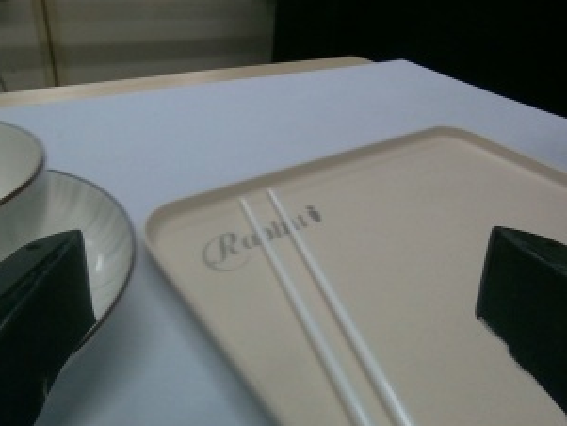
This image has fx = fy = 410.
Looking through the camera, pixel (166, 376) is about eighteen centimetres away.
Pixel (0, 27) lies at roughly one hundred seventeen centimetres from the camera.
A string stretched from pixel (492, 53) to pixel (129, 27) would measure one hundred eighteen centimetres.
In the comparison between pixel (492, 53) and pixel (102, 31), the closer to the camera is pixel (492, 53).
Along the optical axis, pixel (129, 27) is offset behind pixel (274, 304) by one hundred twenty-one centimetres.
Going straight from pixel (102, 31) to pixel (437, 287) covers one hundred fifty-one centimetres.
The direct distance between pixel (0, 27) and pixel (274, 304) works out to one hundred forty-two centimetres.
